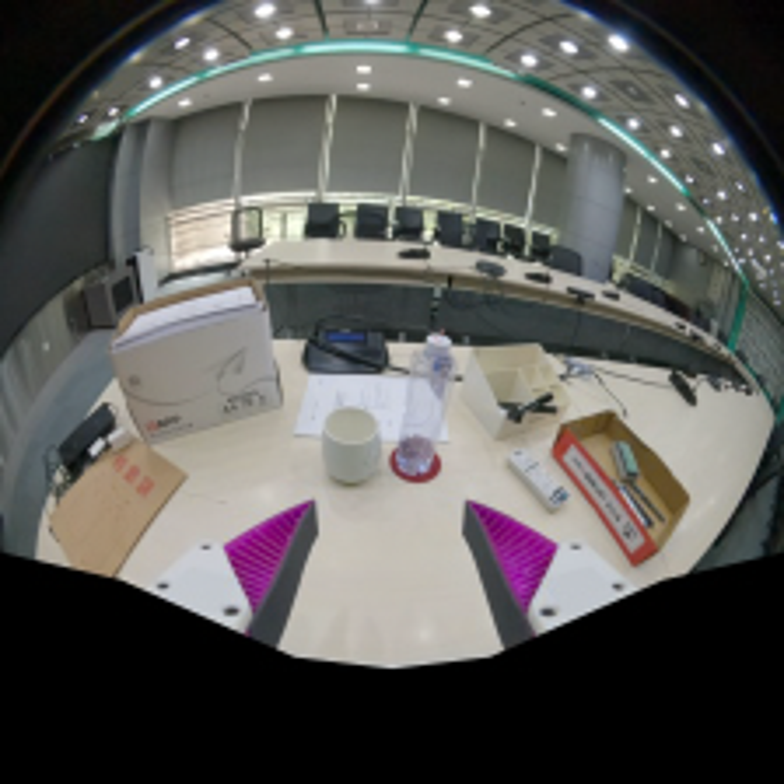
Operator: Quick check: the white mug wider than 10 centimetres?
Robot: No.
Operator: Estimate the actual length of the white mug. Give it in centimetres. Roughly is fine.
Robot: 11 centimetres.
